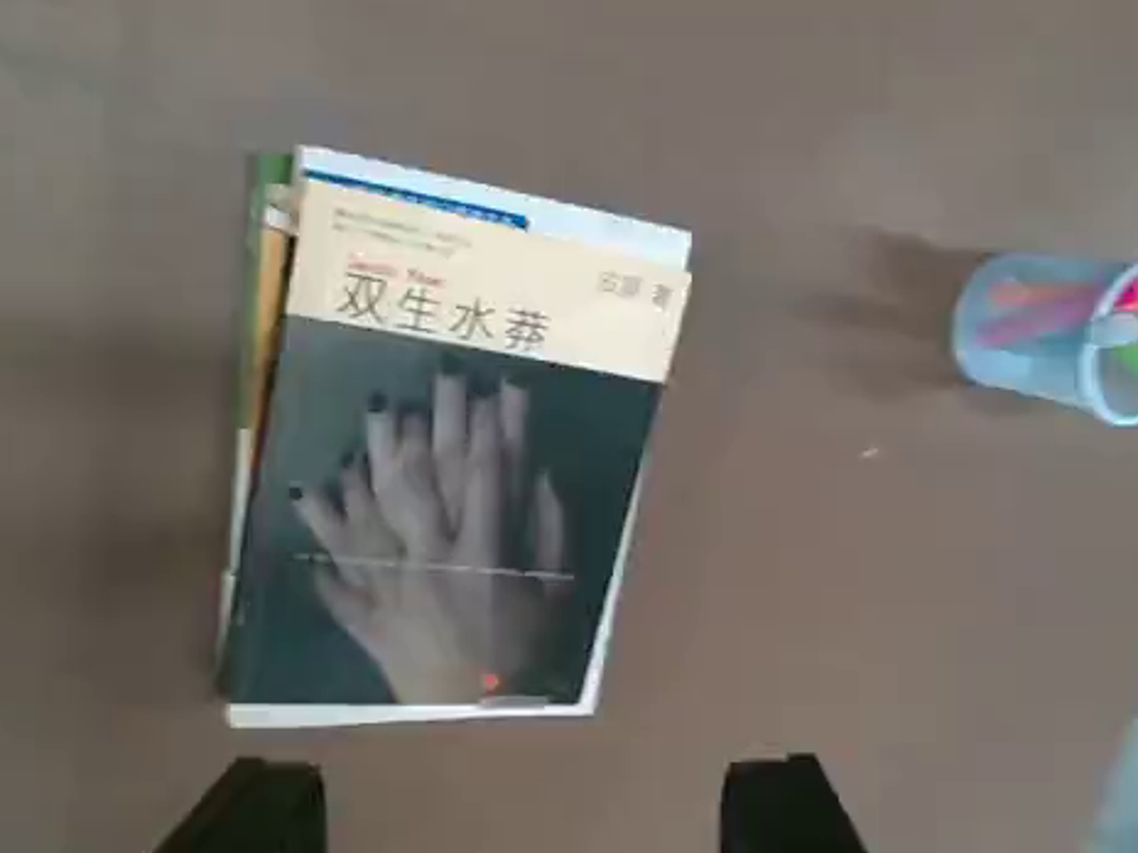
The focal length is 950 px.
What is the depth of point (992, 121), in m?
0.54
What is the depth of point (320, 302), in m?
0.35
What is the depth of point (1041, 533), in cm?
65.0
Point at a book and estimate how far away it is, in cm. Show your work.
Location: (477, 359)
Opposite edges: (266, 437), (635, 492)
Apparent span = sqrt((635 - 266)^2 + (492 - 437)^2) = 373 px
True span: about 16.0 cm
Distance = focal length * true span / apparent span = 950 * 16.0 / 373 = 40.8 cm
